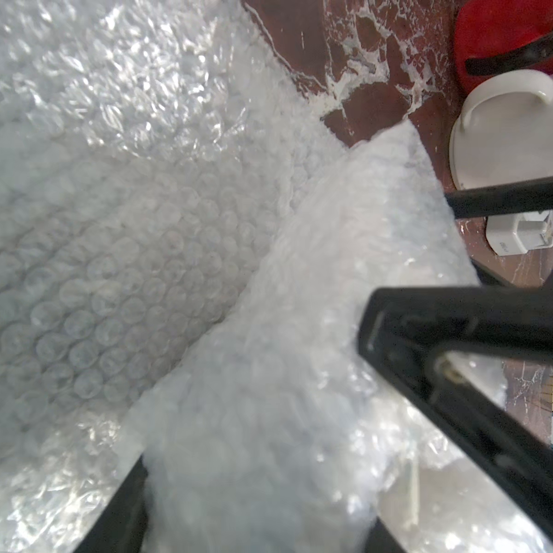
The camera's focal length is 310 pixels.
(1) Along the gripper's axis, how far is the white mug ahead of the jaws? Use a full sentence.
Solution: The forward distance from the fingertips along the approach axis to the white mug is 7.3 in.
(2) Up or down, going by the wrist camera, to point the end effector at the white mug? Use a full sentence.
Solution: For the fingers to point right at the white mug, the wrist-cam view says move up.
